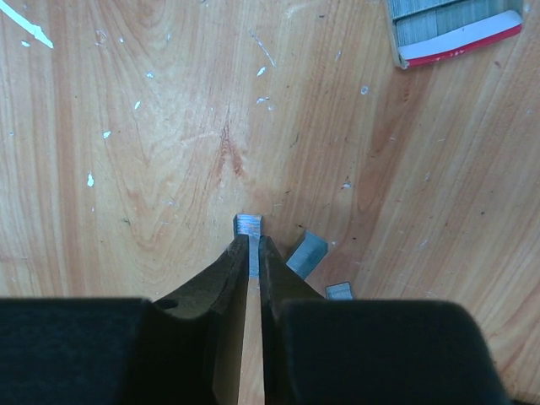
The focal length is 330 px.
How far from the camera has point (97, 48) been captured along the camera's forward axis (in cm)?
13.0

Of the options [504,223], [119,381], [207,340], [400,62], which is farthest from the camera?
[504,223]

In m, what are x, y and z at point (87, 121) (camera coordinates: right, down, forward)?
(-0.080, -0.035, 0.144)

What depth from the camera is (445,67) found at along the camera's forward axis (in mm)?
119

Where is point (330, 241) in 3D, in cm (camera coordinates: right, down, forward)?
(3.0, 2.0, 15.5)

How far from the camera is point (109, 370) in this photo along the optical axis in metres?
0.03

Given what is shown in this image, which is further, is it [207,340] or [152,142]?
[152,142]

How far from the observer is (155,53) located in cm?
12.9

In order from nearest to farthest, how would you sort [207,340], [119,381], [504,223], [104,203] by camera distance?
[119,381] < [207,340] < [504,223] < [104,203]

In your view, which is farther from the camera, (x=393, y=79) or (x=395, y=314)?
(x=393, y=79)

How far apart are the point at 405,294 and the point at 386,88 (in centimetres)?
10.0

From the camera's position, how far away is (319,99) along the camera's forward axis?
129 millimetres

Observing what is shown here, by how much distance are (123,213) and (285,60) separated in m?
0.11

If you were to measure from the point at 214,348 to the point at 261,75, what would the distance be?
101 mm

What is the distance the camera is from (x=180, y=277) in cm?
17.5

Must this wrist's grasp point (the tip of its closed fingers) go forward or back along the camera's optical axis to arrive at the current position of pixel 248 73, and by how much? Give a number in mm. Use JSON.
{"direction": "back", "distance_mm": 21}

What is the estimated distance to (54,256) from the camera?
180 millimetres

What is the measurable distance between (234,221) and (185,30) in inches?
3.23

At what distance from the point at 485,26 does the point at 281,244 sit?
4.50 inches

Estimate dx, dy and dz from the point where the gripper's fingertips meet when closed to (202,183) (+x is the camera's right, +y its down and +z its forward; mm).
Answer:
(-23, -27, 1)

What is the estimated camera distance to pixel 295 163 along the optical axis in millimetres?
141

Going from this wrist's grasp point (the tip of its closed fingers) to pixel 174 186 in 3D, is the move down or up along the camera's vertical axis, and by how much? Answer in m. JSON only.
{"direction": "up", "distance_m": 0.026}

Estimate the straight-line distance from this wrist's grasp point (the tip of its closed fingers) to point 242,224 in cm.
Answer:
1.1

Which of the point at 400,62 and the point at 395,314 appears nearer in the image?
the point at 395,314

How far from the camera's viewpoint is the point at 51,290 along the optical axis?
0.19 meters

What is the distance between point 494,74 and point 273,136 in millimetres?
84

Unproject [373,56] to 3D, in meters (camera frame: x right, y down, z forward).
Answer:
(0.039, -0.053, 0.120)
